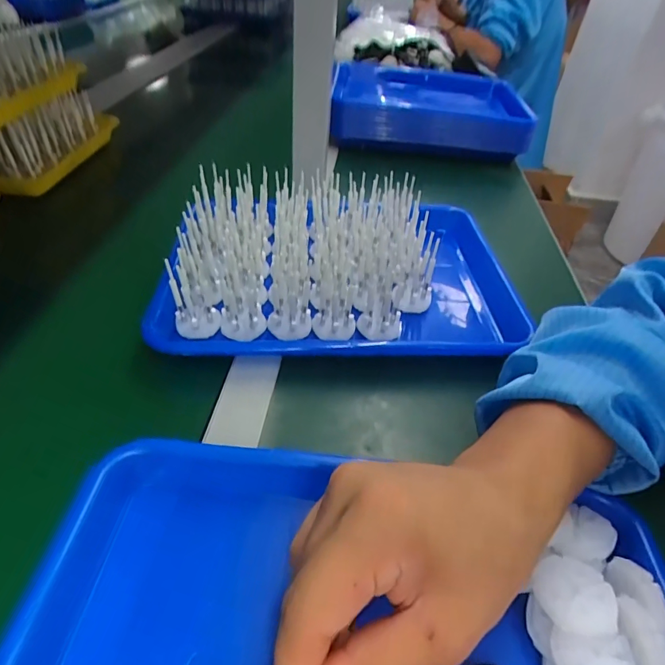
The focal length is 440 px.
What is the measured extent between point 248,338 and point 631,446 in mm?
280

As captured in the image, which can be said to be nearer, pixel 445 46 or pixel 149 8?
pixel 445 46

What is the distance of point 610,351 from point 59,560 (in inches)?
13.49

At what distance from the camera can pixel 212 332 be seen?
38.7 cm

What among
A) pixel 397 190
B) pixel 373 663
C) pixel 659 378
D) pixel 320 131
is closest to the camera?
pixel 373 663

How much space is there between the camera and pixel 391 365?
0.38 meters

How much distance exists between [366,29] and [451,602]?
1208 mm

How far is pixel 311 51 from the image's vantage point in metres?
0.44

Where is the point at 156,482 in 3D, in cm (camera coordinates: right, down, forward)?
(-10.8, 9.2, 27.2)

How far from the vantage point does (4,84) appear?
52.1cm

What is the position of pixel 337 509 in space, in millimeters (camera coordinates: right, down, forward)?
(2, 72, 181)

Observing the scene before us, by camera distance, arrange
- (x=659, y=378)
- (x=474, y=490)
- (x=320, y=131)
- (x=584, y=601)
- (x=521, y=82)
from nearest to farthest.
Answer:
(x=474, y=490)
(x=584, y=601)
(x=659, y=378)
(x=320, y=131)
(x=521, y=82)

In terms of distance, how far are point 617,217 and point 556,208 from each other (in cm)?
117.7

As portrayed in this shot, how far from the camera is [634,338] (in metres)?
0.27

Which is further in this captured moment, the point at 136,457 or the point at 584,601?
the point at 136,457

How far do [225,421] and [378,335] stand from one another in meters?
0.15

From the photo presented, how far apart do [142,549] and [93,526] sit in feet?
0.10

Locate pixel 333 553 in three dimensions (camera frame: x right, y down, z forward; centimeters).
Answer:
(0.1, 8.1, 16.3)

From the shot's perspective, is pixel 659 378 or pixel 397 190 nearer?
pixel 659 378

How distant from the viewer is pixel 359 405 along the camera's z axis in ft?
1.16

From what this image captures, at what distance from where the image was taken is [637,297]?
306 millimetres

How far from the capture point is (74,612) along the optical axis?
0.23 m

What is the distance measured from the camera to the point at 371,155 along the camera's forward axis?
75.9cm
